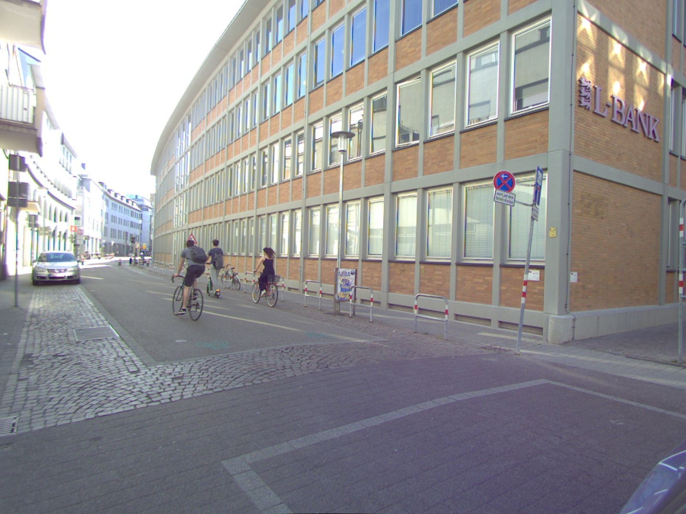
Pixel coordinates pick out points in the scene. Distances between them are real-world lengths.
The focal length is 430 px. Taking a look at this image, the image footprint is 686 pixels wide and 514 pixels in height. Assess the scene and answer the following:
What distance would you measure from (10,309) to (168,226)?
35.3 metres

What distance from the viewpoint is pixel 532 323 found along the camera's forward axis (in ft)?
30.3

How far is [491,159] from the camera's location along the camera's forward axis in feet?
33.0

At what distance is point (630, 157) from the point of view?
10.5 meters

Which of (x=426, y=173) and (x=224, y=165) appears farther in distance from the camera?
(x=224, y=165)

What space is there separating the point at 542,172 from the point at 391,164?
5658 millimetres

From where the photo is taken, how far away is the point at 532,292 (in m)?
9.22

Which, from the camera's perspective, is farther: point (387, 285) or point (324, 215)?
point (324, 215)

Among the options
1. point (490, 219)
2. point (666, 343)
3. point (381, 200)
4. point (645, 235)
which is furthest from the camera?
point (381, 200)

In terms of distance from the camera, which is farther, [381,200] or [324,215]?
[324,215]

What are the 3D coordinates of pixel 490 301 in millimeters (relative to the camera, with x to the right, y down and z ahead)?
(3423, 993, 10005)

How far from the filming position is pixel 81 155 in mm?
65304

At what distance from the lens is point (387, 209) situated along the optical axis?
1284cm

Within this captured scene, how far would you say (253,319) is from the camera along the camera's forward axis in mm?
9285

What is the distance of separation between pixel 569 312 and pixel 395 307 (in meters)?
4.92

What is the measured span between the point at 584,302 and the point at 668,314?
13.0 feet

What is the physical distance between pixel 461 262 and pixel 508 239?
51.3 inches

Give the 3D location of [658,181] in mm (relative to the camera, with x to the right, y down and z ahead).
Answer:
(8282, -1914, 11417)

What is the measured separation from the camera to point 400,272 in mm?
12468

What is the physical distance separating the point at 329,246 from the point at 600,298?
8.88 metres

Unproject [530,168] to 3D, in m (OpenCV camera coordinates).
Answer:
(4.03, -1.84, 9.27)

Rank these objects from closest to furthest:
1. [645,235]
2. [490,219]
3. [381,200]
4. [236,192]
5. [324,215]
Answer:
[490,219], [645,235], [381,200], [324,215], [236,192]

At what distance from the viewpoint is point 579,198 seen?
9.14 meters
